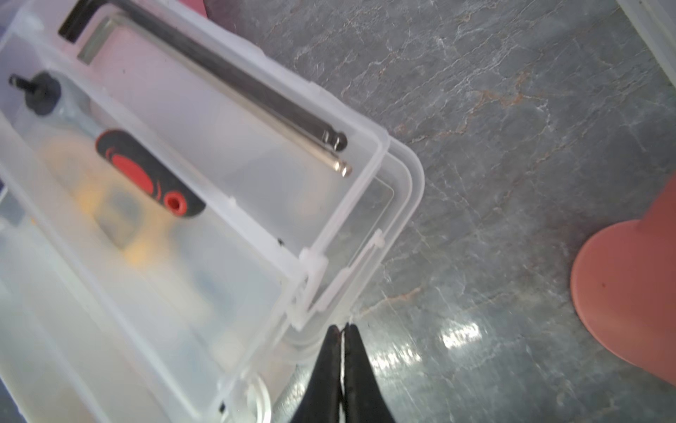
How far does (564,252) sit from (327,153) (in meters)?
0.21

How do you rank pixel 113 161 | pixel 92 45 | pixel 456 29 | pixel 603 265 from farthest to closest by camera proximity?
pixel 456 29 → pixel 603 265 → pixel 92 45 → pixel 113 161

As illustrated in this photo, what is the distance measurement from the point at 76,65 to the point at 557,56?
0.33 meters

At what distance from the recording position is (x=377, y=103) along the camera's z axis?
229mm

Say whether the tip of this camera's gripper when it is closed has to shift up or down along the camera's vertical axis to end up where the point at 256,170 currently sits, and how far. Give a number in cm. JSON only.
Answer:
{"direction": "up", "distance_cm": 6.7}

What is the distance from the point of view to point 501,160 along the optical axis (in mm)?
202

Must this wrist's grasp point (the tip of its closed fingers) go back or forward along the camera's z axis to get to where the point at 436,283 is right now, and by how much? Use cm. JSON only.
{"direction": "forward", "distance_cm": 10.6}

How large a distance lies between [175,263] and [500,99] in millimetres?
266

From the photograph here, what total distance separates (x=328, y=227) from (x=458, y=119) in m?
0.18

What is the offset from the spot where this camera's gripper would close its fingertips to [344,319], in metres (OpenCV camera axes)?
(0.005, 0.043, 0.117)

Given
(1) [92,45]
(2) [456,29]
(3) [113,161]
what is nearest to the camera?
(3) [113,161]

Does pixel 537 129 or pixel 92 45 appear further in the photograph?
pixel 537 129

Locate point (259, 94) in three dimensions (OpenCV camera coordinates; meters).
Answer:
(-0.036, -0.048, 0.109)

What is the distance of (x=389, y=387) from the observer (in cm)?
19.9

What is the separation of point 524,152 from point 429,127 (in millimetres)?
80

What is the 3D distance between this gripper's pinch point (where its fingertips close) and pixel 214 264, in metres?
0.07

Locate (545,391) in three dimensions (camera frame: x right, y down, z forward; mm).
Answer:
(157, 130, 179)

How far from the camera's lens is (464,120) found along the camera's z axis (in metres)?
0.21

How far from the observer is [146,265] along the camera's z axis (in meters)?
0.12

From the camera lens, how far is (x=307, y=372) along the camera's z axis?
0.701 feet

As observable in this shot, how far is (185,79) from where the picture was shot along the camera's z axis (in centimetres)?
12.6

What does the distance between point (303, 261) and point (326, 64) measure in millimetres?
217

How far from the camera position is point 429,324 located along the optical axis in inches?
7.83

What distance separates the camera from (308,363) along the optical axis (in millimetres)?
214

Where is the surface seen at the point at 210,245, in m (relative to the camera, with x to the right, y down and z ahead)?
(-0.065, 0.018, 0.119)

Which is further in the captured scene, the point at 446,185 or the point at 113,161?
the point at 446,185
